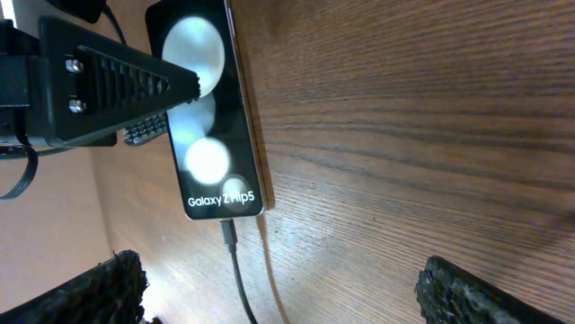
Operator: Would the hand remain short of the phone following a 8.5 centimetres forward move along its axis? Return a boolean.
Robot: true
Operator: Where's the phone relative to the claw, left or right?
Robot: left
